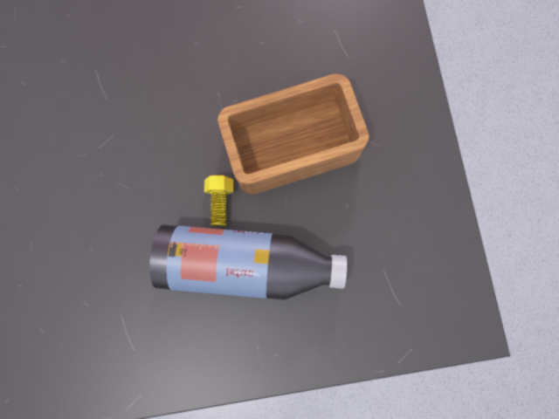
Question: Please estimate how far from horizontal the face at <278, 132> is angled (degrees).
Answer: 0°.

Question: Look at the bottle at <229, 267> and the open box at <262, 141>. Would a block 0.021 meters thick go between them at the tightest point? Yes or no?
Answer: Yes.

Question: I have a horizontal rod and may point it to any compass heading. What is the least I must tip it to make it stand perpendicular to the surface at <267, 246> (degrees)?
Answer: 57°.

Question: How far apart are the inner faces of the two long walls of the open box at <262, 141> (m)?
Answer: 0.059 meters.

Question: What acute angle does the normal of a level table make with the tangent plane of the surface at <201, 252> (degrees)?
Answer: 80°.

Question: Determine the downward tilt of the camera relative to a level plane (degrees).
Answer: 81°.

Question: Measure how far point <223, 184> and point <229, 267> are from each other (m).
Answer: 0.089 meters.

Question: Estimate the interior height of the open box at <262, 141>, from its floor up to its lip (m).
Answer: 0.041 meters.

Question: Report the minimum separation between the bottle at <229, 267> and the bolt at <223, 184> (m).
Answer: 0.007 meters.

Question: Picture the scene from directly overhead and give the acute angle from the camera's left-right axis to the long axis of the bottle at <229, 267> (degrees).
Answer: 5°.

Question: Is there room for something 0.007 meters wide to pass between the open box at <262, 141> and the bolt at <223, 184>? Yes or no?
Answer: No.

